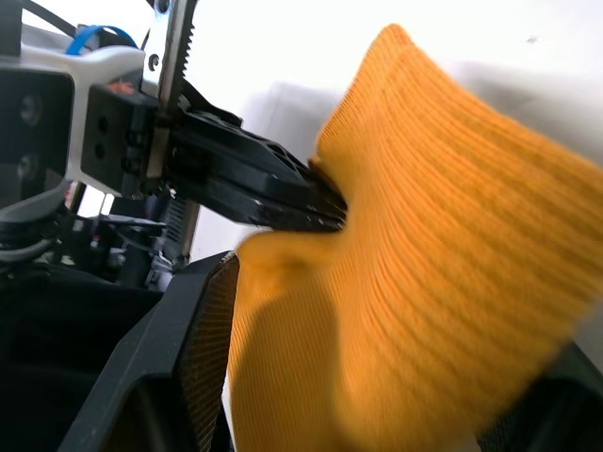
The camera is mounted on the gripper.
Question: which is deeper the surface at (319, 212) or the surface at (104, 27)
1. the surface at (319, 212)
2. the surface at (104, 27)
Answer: 2

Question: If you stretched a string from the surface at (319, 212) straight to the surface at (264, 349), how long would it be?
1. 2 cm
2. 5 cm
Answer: 2

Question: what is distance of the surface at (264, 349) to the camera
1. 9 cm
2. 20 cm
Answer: 1

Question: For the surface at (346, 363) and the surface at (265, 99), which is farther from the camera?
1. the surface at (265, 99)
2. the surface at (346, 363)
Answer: 1

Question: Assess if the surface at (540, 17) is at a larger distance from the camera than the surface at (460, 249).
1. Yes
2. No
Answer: 1

